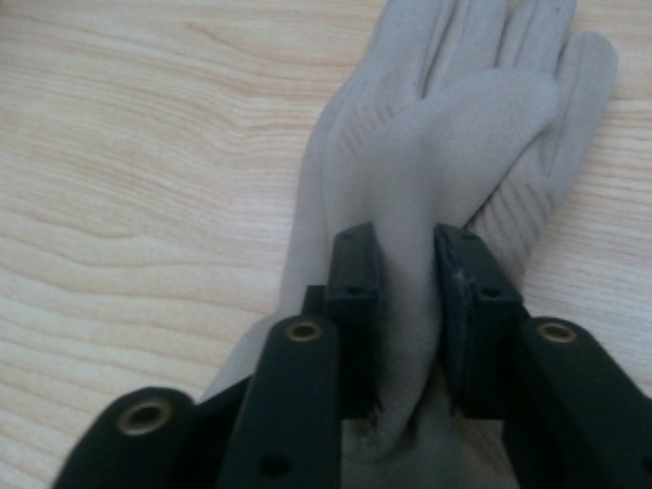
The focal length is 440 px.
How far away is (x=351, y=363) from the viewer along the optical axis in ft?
0.25

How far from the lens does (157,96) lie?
0.17m

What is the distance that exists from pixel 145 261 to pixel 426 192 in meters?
0.09

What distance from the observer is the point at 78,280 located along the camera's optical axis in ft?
0.46

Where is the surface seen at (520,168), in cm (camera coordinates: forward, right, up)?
(9.9, 4.5, 1.8)

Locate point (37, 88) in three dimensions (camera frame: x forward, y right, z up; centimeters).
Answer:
(19.1, -11.8, 6.4)

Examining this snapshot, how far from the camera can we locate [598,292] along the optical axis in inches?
4.12

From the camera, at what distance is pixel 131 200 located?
15.1 cm

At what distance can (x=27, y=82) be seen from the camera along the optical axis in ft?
0.64

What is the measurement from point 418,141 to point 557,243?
4.2 cm

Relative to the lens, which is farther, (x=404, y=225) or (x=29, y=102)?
(x=29, y=102)

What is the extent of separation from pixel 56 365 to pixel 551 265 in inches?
5.37

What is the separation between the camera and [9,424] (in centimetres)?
12.4

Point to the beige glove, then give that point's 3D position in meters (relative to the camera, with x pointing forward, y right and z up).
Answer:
[459,131], at (0.103, 0.032, 0.027)

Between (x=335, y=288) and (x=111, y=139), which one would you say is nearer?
(x=335, y=288)

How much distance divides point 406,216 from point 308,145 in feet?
0.16

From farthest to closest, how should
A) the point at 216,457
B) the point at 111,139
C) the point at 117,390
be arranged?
the point at 111,139 → the point at 117,390 → the point at 216,457

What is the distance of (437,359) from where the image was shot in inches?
3.42
